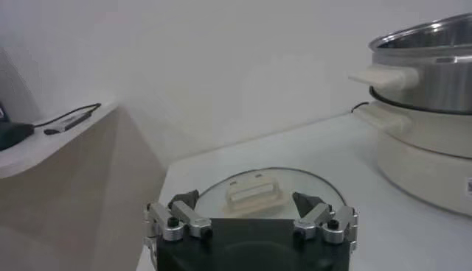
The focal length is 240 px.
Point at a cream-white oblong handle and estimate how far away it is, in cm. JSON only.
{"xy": [387, 77], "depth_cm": 29.8}
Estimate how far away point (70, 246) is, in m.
0.78
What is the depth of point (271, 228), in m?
0.15
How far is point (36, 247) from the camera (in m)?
0.77
